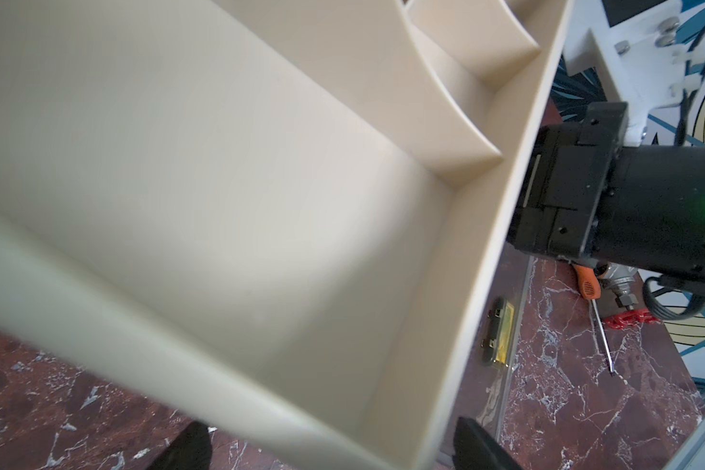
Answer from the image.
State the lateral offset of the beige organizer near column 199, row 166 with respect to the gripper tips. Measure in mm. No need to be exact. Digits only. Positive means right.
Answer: -36
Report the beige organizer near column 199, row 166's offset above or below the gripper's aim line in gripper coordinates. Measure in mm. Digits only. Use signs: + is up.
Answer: 67
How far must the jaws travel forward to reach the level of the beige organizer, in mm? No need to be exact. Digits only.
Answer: 27
